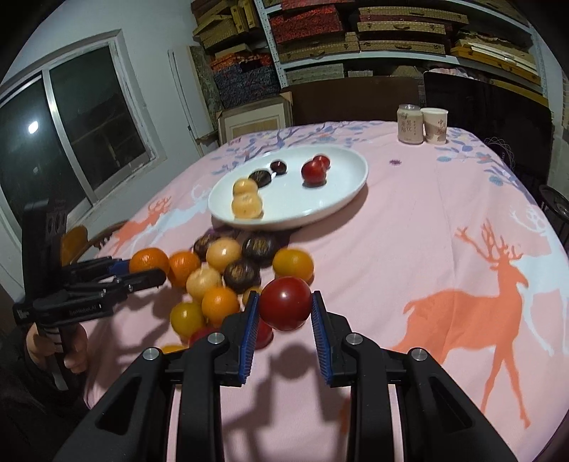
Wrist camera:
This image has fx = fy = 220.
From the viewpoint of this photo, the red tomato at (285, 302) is 10.5 centimeters away.
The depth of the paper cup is 35.3 centimeters.
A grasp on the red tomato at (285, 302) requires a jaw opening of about 2.7 centimeters.
